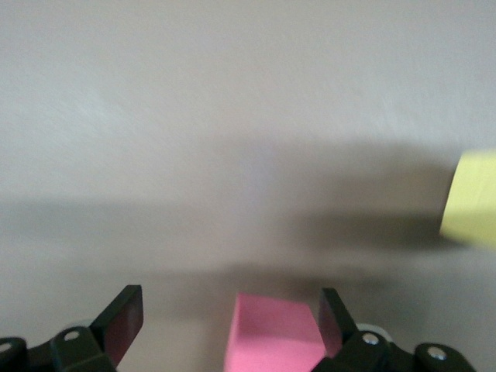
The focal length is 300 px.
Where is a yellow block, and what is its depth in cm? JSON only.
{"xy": [469, 218], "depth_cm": 21.3}
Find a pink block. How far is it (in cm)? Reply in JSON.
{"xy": [274, 336], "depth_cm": 19.2}
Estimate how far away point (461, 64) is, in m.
0.237
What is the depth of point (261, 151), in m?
0.241
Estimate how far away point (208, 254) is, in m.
0.247
